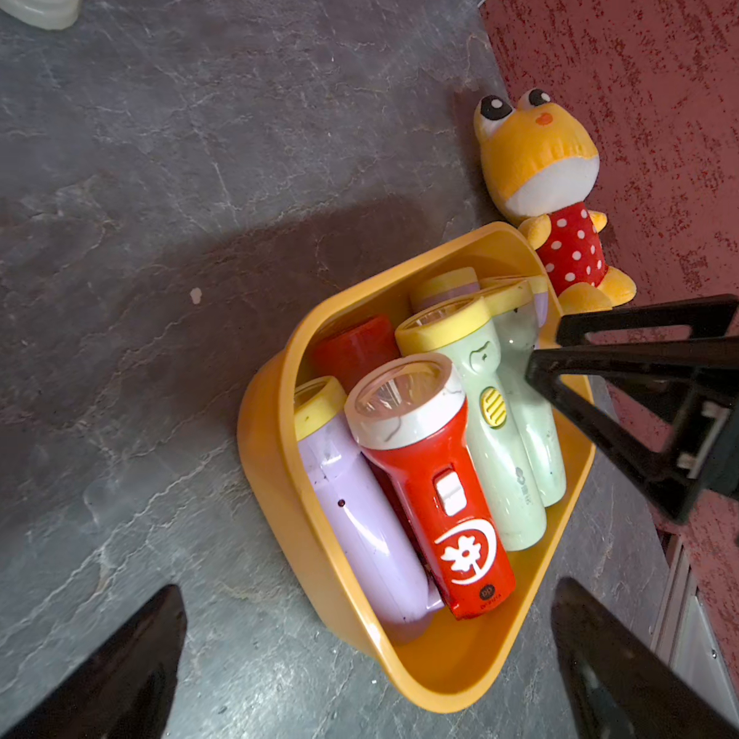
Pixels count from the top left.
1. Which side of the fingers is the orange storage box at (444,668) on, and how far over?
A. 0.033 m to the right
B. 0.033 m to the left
A
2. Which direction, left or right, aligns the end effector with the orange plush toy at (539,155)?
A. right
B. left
A
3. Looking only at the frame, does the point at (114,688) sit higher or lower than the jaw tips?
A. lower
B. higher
A
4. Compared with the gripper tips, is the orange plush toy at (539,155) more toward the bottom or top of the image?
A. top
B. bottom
A
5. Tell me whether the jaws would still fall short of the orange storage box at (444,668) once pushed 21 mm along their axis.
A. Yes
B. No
A
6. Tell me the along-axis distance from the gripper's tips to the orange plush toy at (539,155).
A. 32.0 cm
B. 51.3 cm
A
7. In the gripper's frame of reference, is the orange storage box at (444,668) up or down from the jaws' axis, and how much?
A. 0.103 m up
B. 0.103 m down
B
